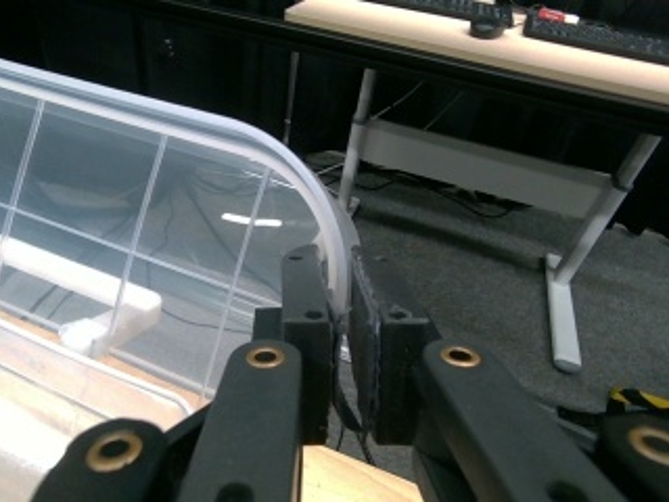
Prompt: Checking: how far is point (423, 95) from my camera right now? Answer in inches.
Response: 62.8 in, roughly.

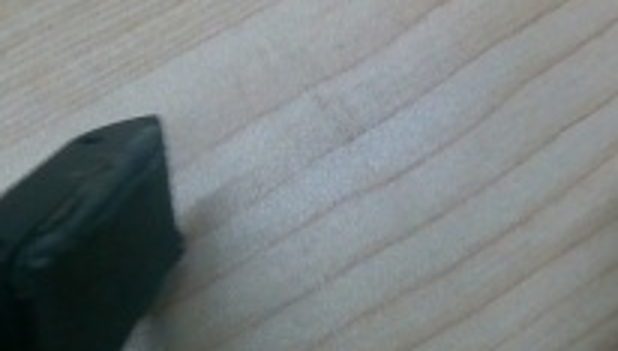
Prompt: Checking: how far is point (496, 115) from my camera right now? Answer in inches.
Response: 4.2 in, roughly.

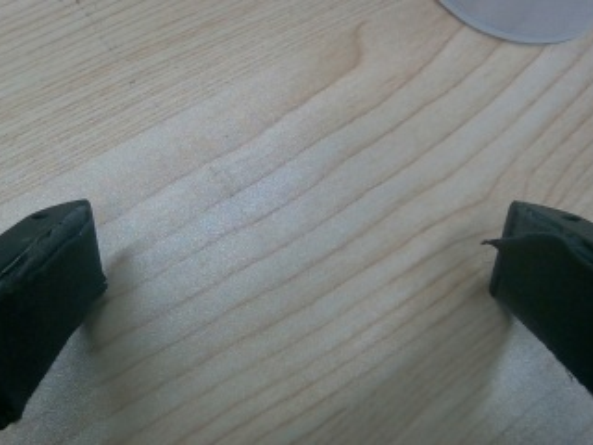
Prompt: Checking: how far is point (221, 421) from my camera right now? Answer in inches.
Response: 3.3 in, roughly.

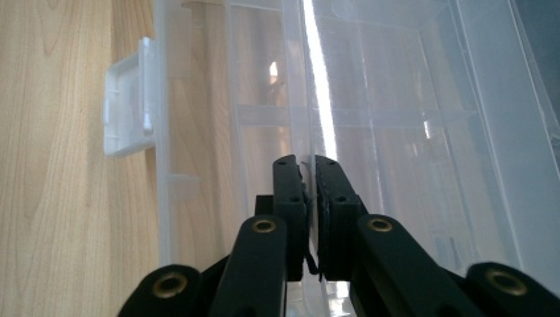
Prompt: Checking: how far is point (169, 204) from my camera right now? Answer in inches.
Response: 6.3 in, roughly.

